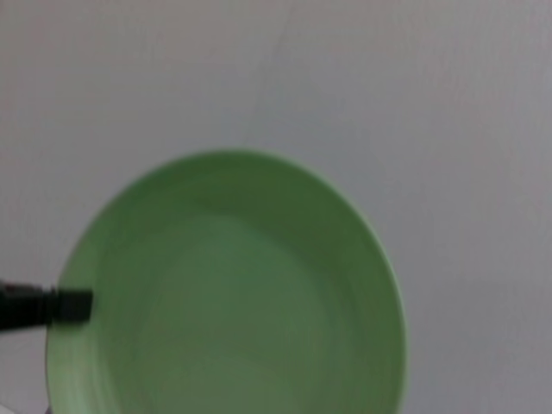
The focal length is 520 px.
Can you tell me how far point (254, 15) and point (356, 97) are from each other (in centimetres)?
17.6

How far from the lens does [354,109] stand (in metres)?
0.61

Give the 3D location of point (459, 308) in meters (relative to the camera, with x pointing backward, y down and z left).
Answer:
(-0.526, 0.100, -0.178)

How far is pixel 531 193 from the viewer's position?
529 millimetres

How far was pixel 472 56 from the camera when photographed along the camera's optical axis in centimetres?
58.1

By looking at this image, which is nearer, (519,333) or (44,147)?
(519,333)

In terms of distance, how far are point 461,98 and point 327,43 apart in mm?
175

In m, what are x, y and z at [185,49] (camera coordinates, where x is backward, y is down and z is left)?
(-0.685, -0.207, 0.126)

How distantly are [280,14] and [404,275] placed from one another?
1.170ft

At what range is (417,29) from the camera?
60.4cm

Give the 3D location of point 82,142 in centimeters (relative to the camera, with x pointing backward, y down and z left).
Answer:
(-68.0, -8.5, 25.8)

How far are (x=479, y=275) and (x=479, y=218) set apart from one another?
0.192 ft

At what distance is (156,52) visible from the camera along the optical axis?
0.69 meters

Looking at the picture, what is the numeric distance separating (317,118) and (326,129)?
0.02m

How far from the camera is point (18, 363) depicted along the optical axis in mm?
617

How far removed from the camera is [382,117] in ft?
1.96

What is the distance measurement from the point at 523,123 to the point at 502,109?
0.03 metres

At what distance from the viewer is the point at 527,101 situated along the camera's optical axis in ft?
1.81

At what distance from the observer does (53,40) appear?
2.322 ft
